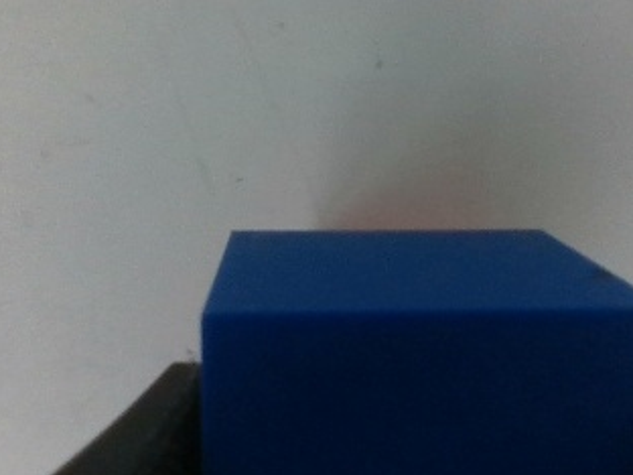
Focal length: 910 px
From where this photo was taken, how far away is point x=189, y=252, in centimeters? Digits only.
25.0
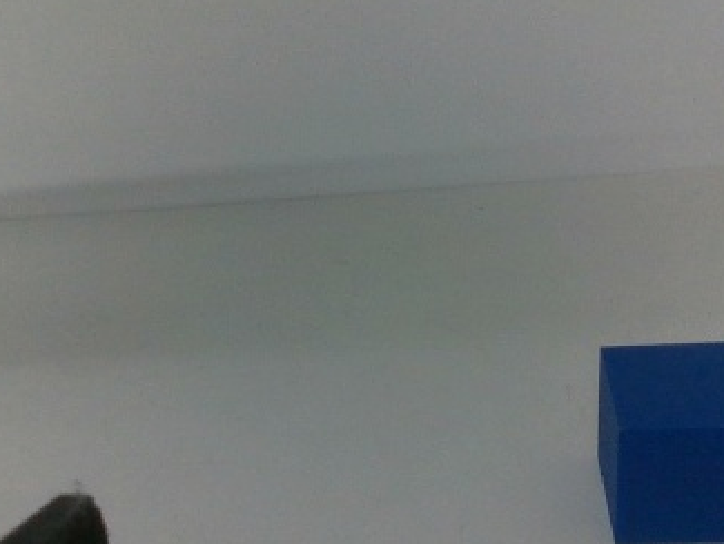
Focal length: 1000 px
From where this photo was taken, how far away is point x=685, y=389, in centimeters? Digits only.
34.0
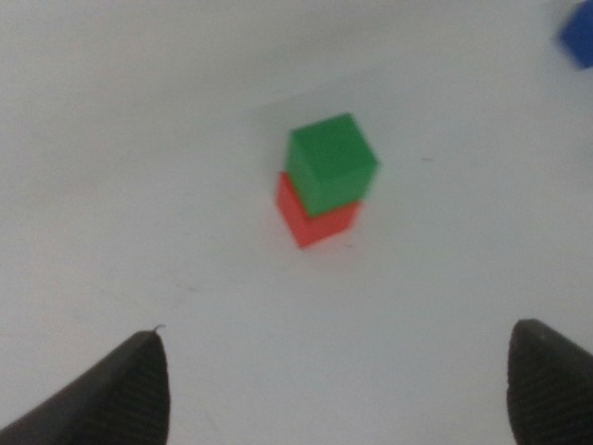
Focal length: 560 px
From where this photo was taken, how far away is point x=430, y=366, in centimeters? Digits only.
42.6
